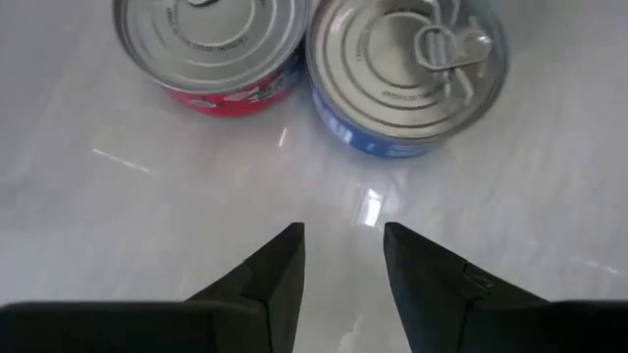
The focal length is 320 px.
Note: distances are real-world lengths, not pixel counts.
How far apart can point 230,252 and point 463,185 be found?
0.122m

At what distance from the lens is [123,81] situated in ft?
0.555

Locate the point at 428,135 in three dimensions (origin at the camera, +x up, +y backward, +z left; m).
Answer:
(0.017, -0.125, -0.044)

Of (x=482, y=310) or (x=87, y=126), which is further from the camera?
(x=87, y=126)

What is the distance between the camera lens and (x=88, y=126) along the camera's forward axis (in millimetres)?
166

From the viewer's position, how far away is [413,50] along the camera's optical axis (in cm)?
13.1

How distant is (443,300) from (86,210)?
0.560ft

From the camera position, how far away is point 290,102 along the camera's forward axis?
0.168 meters

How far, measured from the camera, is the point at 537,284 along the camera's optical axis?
0.508 feet

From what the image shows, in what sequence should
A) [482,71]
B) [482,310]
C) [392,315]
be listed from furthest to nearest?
[392,315]
[482,71]
[482,310]

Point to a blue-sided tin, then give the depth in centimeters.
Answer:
[407, 73], 12.9 centimeters

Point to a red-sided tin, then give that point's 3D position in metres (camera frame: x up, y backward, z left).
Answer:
[212,44], at (0.059, -0.137, 0.045)

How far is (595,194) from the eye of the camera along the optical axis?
0.161 m

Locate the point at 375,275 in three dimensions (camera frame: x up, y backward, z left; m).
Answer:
(-0.047, -0.155, -0.029)

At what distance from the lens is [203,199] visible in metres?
0.160

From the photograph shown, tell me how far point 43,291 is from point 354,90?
0.176 m

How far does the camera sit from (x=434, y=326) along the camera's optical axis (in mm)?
71

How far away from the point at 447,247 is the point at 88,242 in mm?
179

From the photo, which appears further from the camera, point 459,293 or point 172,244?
point 172,244
